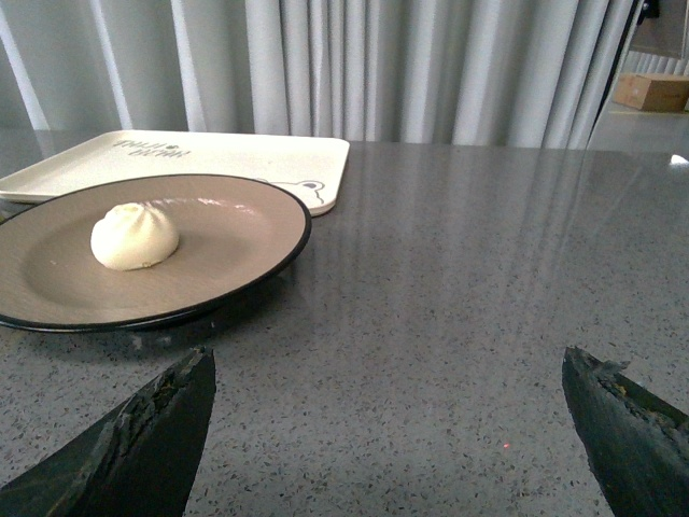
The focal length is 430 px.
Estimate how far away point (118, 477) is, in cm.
6.5
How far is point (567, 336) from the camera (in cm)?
28.7
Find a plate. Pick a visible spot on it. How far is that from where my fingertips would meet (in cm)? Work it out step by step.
Where the fingertips would meet: pixel (378, 360), depth: about 10.0 cm
Plate: pixel (305, 166), depth: about 57.6 cm
Forward = object depth - fingertip depth = 57.6 - 10.0 = 47.6 cm
Right of the fingertips: about -6.1 cm
Down from the fingertips: about -15.3 cm
Straight-line distance = sqrt(forward^2 + right^2 + down^2) = sqrt(47.6^2 + (-6.1)^2 + (-15.3)^2) = 50.4 cm
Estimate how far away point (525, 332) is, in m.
0.289
